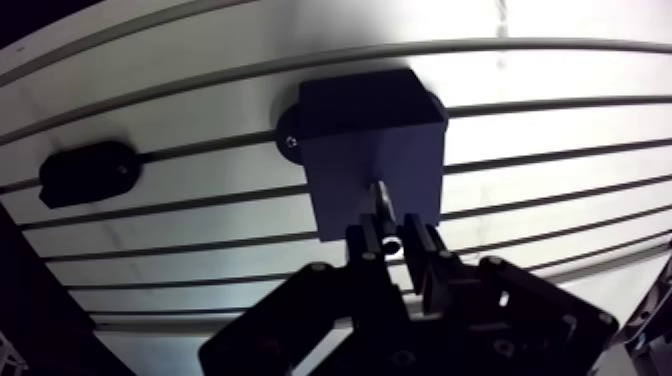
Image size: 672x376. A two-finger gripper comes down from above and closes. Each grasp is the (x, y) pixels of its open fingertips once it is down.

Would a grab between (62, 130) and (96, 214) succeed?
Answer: Yes

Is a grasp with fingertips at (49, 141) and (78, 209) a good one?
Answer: Yes

